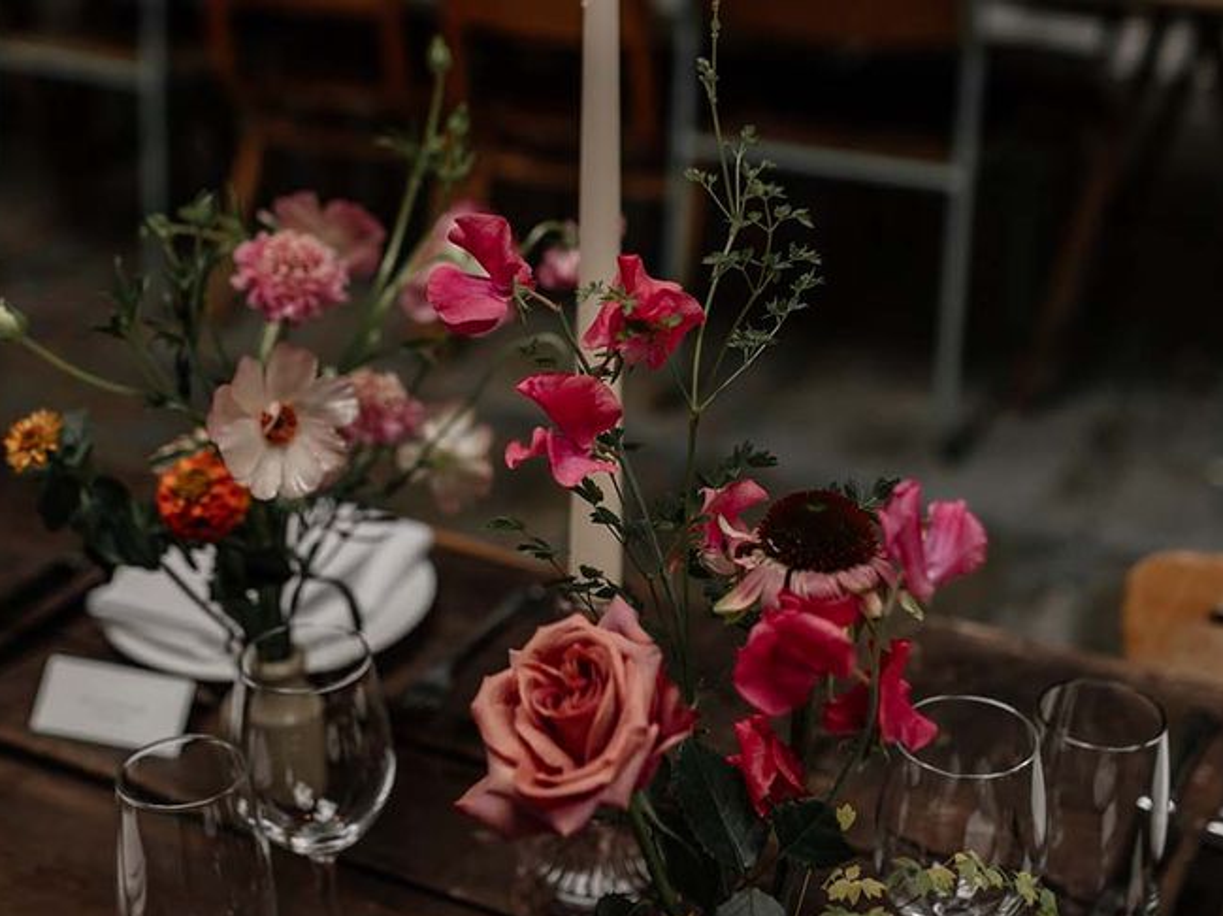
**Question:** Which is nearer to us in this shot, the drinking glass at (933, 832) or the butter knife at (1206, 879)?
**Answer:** the drinking glass

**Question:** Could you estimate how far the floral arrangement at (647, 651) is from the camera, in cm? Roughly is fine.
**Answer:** roughly 110 centimeters

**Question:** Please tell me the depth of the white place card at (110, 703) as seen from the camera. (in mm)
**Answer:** roughly 1611 millimeters

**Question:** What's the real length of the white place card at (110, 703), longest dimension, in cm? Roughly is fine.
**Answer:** roughly 8 centimeters

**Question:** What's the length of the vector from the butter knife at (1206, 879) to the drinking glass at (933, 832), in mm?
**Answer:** roughly 272 millimeters

